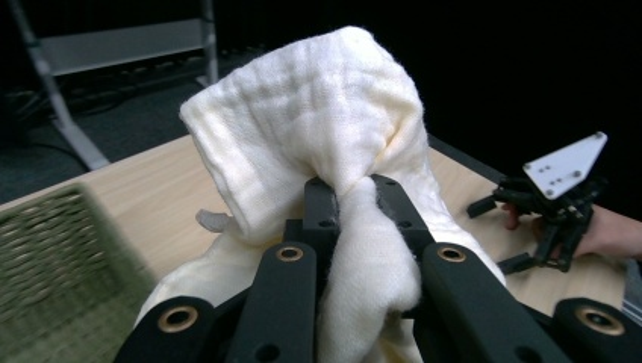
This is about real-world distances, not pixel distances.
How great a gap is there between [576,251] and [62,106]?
1.808 meters

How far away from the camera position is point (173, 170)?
0.459 meters

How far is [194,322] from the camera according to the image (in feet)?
0.182

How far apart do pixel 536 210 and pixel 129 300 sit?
18.74 inches

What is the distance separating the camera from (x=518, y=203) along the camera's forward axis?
428 millimetres

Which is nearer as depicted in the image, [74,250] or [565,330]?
[565,330]

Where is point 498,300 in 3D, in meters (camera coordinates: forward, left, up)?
(0.057, -0.031, -0.021)

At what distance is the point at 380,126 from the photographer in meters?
0.116

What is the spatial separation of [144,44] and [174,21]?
0.183m

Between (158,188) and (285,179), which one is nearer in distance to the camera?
(285,179)

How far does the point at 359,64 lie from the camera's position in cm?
11.3

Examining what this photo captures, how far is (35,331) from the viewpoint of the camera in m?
0.284

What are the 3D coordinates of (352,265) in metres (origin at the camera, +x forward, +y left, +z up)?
(0.070, -0.007, -0.018)

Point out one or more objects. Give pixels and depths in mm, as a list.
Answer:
- basket (53, 256): 283 mm
- cloth (318, 129): 108 mm

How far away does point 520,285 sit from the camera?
400mm

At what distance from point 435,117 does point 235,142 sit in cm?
72.7

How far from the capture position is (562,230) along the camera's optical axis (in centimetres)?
38.0

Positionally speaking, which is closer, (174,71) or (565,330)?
(565,330)
